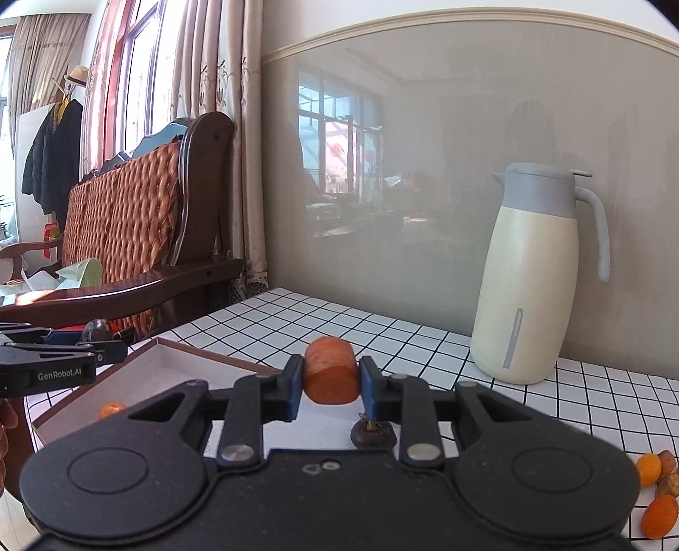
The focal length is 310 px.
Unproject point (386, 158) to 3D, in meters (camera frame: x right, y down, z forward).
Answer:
(0.097, -0.229, 0.524)

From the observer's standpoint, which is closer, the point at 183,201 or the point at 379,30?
the point at 379,30

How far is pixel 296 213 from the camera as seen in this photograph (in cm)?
66.9

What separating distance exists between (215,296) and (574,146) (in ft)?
2.45

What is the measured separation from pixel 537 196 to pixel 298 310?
17.29 inches

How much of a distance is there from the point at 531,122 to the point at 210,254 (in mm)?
676

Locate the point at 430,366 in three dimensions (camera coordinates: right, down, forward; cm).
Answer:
(13.4, 10.6, 40.5)

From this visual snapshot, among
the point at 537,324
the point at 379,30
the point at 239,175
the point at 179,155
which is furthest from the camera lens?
the point at 239,175

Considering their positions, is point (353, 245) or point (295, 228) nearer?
point (353, 245)

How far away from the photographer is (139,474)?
4.3 cm

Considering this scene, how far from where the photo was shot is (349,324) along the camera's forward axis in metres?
0.53

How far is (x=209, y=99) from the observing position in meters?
0.64

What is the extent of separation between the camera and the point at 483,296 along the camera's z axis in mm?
378

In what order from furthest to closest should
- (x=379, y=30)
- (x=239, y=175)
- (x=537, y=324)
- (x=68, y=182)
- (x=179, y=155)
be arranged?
(x=68, y=182), (x=239, y=175), (x=179, y=155), (x=379, y=30), (x=537, y=324)

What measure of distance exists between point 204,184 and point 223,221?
0.11 metres

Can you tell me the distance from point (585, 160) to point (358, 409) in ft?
1.54

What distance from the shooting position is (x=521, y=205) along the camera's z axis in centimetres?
31.2

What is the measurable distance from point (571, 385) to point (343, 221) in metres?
0.49

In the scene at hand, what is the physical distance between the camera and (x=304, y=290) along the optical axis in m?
0.71

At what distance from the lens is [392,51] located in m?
0.45

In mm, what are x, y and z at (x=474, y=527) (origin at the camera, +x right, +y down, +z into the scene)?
(23, 38, 36)

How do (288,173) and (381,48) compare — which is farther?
(288,173)

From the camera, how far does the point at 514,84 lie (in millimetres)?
357
